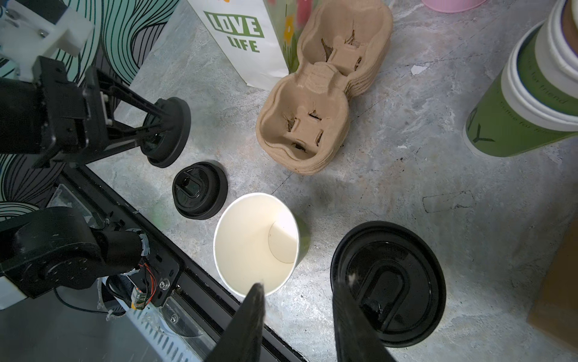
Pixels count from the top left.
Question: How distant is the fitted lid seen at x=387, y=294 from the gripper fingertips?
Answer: Approximately 9.7 cm

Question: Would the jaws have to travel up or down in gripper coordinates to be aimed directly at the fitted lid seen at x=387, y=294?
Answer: Down

